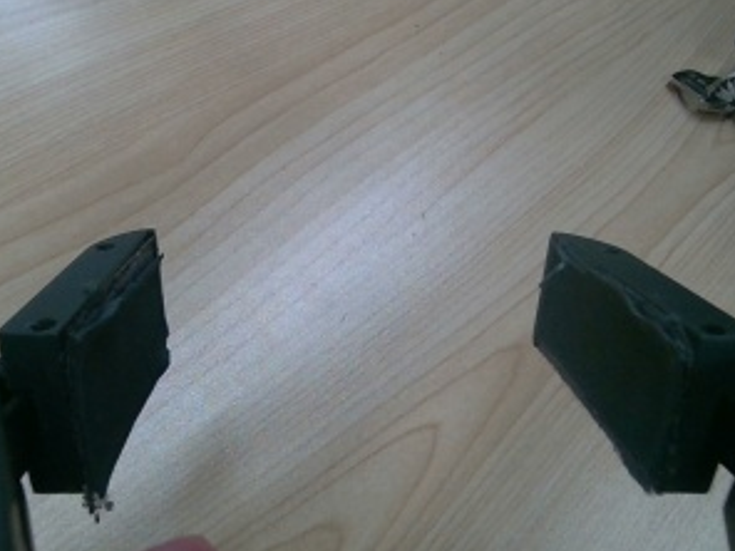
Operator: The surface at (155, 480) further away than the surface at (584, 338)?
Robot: yes
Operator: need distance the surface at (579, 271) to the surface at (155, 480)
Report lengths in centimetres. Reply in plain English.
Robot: Around 11.6 cm, point to point.
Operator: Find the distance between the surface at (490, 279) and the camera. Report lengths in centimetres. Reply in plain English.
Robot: 18.7 cm or so.
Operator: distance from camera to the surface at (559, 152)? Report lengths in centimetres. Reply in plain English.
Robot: The surface at (559, 152) sits about 22.0 cm away.
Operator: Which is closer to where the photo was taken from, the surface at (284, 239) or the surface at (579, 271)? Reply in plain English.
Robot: Should be the surface at (579, 271).
